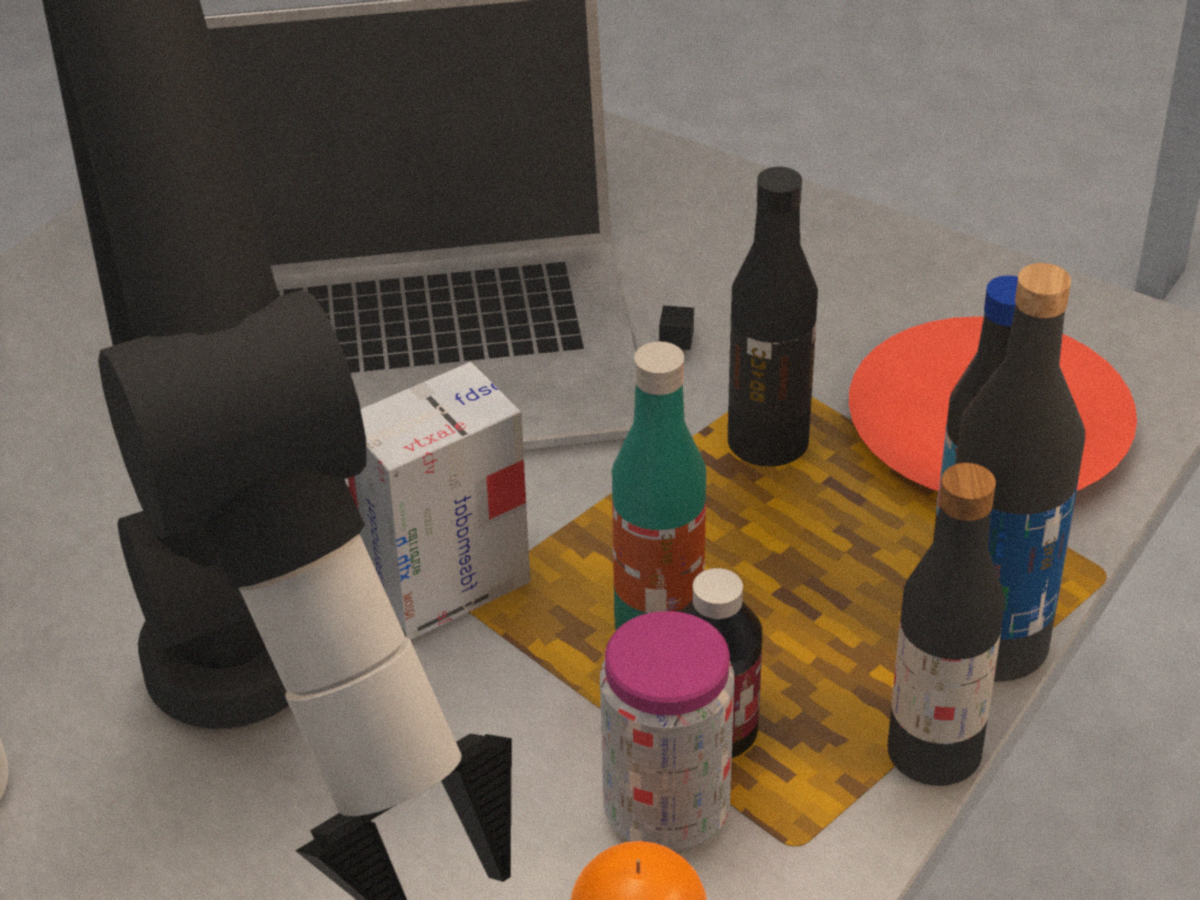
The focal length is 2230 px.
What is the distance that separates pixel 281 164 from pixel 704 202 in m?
0.36

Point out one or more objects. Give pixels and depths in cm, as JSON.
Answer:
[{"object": "bottle", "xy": [773, 331], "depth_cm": 153.1}, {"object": "laptop", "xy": [442, 195], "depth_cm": 176.9}]

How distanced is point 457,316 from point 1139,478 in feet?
1.74

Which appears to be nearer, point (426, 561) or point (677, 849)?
point (677, 849)

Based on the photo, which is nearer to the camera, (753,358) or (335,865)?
(335,865)

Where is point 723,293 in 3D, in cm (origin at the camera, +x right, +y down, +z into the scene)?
(9.8, -12.4, 177.0)

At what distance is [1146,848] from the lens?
2267 millimetres

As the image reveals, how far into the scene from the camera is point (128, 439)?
0.97 metres

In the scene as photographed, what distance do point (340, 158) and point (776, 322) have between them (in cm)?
41.7

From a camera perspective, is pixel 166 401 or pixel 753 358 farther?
pixel 753 358

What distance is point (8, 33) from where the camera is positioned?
3.49m

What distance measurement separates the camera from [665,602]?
1.44 meters

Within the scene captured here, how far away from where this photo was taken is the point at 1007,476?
1.34 meters

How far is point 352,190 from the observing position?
1758mm

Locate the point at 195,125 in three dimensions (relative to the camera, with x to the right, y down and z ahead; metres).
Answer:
(-0.180, -0.144, 0.991)

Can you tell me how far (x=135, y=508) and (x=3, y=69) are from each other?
200.8 centimetres

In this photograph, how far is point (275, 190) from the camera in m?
1.75

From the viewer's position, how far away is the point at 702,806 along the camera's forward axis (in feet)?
4.36
